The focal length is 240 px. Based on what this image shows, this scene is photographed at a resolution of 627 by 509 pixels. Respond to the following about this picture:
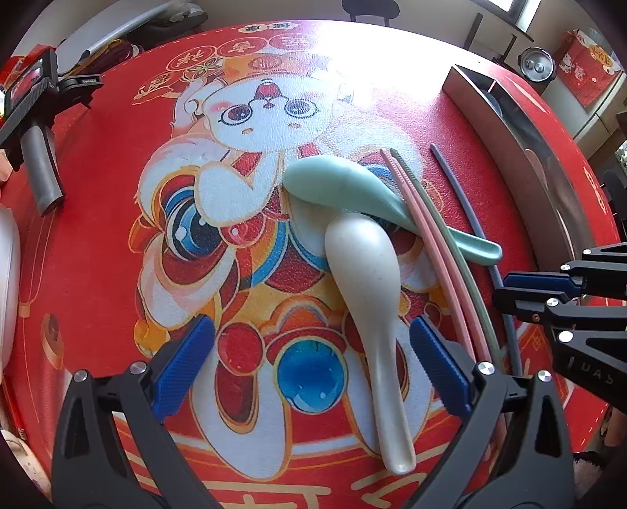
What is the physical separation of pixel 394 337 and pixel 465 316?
4.8 cm

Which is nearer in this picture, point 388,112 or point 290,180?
point 290,180

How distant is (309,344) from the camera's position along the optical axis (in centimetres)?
11.5

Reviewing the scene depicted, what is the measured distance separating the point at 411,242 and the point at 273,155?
10.7 cm

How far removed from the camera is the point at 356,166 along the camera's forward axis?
13.4 centimetres

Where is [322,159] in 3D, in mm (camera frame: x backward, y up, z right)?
(-137, 55, 5)

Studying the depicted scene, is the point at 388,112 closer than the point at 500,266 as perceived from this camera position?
No

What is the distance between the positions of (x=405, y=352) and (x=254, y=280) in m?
0.090

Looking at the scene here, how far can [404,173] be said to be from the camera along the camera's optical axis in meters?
0.140

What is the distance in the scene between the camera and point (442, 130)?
0.599 feet

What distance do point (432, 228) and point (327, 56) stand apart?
24.6cm

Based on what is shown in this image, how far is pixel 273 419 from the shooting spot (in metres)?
0.100

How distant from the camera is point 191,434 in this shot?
9.1 cm

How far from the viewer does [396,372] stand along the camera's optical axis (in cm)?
10.6

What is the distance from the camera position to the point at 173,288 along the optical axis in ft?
0.392

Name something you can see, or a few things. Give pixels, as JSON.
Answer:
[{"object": "dark chair", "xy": [366, 8]}]

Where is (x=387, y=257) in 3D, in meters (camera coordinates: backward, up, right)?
(-0.117, -0.003, 0.037)

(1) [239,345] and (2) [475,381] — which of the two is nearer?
(2) [475,381]
